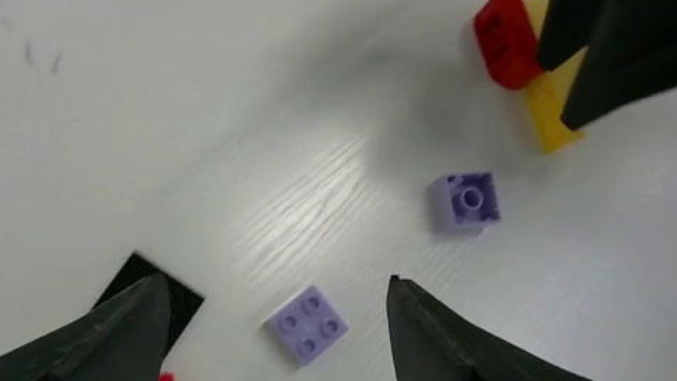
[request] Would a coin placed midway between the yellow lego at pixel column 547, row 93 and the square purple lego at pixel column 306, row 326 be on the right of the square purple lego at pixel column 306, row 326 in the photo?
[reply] Yes.
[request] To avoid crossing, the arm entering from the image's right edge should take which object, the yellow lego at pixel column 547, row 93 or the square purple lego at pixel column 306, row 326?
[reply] The yellow lego.
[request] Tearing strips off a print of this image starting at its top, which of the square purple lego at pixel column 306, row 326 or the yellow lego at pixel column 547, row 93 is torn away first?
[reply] The yellow lego.
